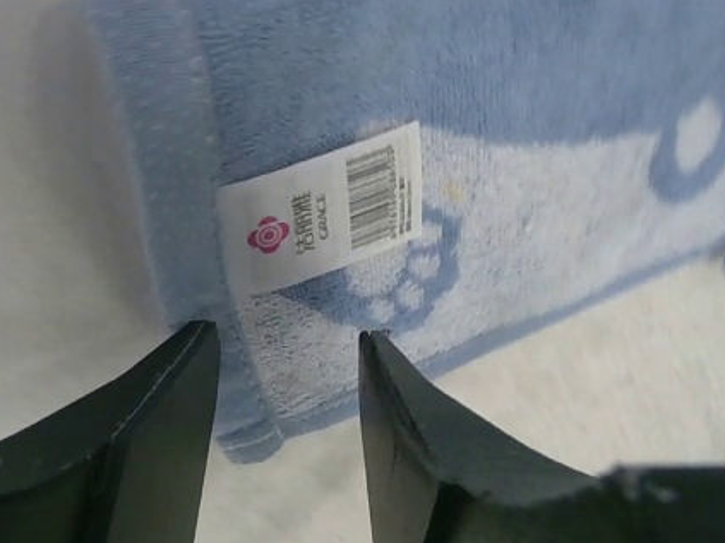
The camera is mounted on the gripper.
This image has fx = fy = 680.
What distance is the point at (494,131) from the camera at? Reply in plain English. Somewhere near 16.1 cm.
What distance is the point at (187,530) from the camera at? Reply in plain English. Somewhere near 11.7 cm.
What distance is the point at (280,483) from the camera at? Reply in plain English. Somewhere near 19.4 cm.
What distance is the point at (446,115) from the camera at? Reply in plain English. Somewhere near 15.2 cm.
What distance is the point at (101,328) from the camera at? Reply in plain English. Somewhere near 14.7 cm.
What distance is the point at (199,244) from the camera at? Reply in plain English. Somewhere near 13.9 cm.
